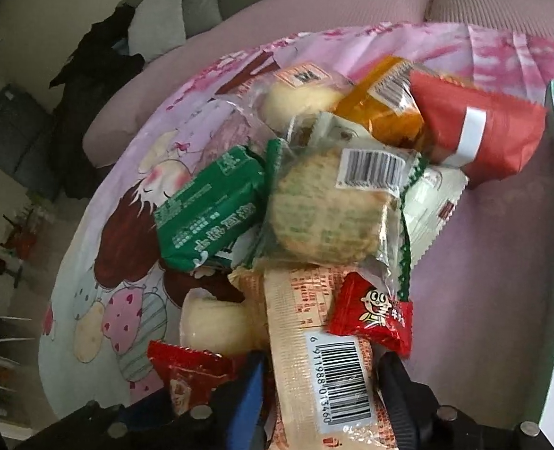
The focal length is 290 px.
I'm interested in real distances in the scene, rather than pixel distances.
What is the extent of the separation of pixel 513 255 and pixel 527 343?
0.043m

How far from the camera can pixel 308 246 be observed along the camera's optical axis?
11.0cm

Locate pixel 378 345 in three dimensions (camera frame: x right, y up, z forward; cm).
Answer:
(3.9, -4.6, 10.0)

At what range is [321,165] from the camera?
118 mm

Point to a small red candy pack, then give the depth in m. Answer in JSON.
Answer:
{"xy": [372, 316], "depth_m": 0.100}

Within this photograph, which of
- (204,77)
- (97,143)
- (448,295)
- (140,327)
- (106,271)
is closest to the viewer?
(448,295)

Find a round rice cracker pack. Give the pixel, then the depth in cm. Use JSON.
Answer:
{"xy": [329, 202], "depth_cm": 11.0}

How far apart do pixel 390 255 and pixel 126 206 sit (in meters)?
0.294

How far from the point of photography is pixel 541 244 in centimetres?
9.8

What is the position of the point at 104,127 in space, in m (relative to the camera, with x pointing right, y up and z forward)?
(-0.665, 0.400, 0.930)

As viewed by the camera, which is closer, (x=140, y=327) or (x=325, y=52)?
(x=140, y=327)

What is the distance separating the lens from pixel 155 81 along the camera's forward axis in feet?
2.490

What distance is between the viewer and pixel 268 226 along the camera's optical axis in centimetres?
13.0

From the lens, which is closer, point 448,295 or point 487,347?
point 487,347

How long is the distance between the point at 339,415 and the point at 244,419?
3.5 cm

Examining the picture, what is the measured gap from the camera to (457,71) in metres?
0.186

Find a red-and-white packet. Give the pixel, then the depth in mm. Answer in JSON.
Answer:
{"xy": [476, 127], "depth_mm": 81}

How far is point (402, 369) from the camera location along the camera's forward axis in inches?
3.37

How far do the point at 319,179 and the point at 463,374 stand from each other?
10.2cm

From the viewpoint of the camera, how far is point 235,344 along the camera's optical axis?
131mm

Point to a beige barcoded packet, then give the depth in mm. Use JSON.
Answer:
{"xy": [320, 373], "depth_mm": 92}
